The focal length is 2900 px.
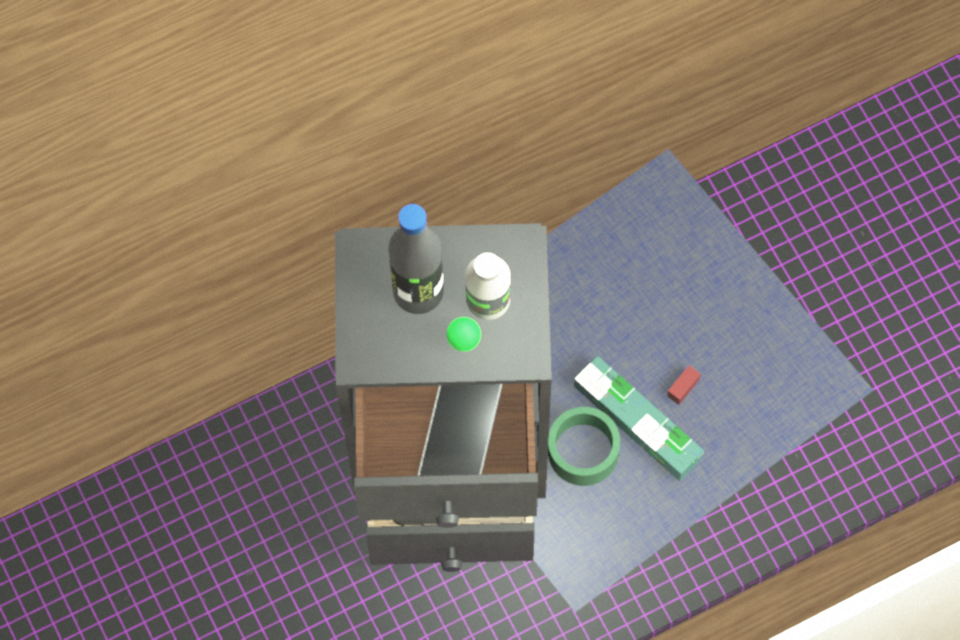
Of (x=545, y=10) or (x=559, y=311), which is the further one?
(x=545, y=10)

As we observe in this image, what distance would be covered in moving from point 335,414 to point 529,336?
1.816 ft

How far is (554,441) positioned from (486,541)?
190 mm

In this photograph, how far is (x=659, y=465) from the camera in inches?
151.50

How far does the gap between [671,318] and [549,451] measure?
0.869 feet

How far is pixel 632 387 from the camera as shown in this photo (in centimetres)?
384.7

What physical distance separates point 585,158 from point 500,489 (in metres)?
1.415

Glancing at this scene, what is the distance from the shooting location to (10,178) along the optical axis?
4.698 m

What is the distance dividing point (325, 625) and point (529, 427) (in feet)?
1.747

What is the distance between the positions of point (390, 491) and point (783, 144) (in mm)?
936

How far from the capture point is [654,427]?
3828 mm

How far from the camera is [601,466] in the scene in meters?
3.798

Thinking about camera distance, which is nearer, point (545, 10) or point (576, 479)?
point (576, 479)

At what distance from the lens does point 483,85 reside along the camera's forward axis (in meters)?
4.748

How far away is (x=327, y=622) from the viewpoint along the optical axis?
377.9 cm

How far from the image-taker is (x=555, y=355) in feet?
12.802

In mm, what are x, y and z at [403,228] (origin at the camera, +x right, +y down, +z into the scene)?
(-85, -101, 3201)

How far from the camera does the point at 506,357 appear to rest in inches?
133.32

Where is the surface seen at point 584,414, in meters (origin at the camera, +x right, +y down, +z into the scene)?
(0.138, 0.125, 3.826)

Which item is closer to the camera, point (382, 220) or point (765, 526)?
point (765, 526)

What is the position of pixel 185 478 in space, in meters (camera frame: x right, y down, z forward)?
(-0.391, 0.211, 3.847)
